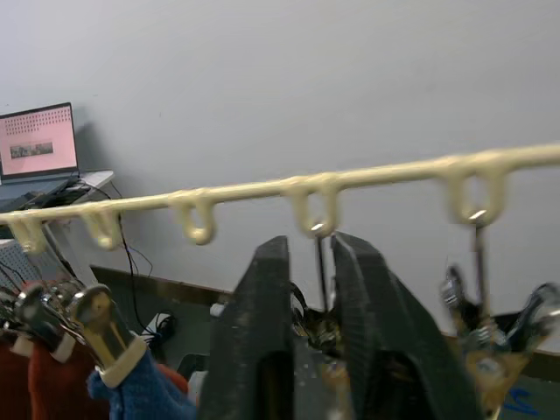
Need depth of the point at (55, 190) from the camera. Report lengths in millimeters. A rough figure will do. Number only.
956

Distance, the point at (76, 322) to the point at (55, 190) in millimeters? A rough figure will do. Number only.
972

Is the point at (76, 322) nearer to the camera than the point at (58, 122), or the other way round?
point at (76, 322)

Work out how far the point at (14, 227) is from the camera's viewpoint. Report lengths in millimeters. A rough figure will do. Number only.
152

